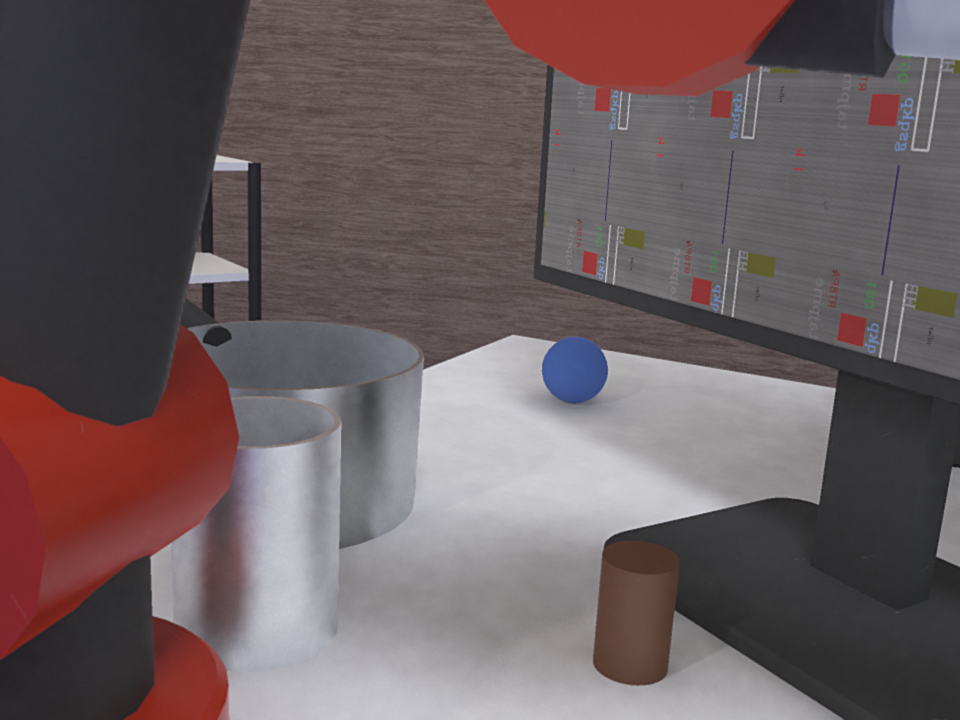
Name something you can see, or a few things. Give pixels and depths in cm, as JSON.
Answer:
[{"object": "mug", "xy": [268, 541], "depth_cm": 42.1}]

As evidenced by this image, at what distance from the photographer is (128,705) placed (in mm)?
341

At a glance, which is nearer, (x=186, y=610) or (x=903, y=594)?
(x=186, y=610)

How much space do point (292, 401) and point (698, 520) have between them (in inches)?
10.33

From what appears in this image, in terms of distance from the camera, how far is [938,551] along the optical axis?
0.596 meters

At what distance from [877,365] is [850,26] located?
0.264m

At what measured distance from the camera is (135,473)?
311mm

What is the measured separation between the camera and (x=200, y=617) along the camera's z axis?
0.432 meters

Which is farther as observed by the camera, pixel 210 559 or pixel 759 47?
pixel 210 559

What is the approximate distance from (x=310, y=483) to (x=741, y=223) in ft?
0.922

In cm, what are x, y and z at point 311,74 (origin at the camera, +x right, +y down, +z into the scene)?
(-48.2, -81.7, 286.1)

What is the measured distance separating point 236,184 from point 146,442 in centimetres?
278.8

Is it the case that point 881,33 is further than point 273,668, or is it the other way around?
point 273,668

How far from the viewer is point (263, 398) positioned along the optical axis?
47.8 centimetres

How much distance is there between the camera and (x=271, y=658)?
17.14 inches

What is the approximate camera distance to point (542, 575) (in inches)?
21.21

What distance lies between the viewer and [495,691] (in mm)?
430

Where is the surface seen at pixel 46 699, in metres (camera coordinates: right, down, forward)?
(-0.138, 0.108, 0.318)
